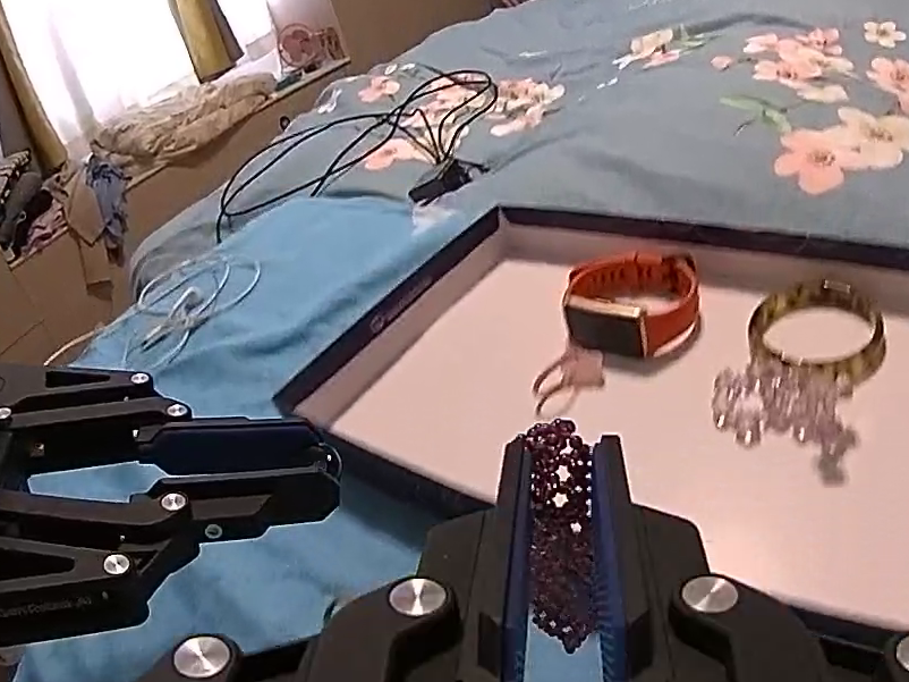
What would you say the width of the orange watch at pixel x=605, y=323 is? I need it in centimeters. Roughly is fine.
Approximately 6 centimeters.
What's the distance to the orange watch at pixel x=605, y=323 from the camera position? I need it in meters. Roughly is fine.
Approximately 0.31 meters.
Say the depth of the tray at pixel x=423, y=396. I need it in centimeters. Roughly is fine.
Approximately 33 centimeters.
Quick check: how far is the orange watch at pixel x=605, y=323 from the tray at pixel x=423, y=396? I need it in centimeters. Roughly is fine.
Approximately 9 centimeters.
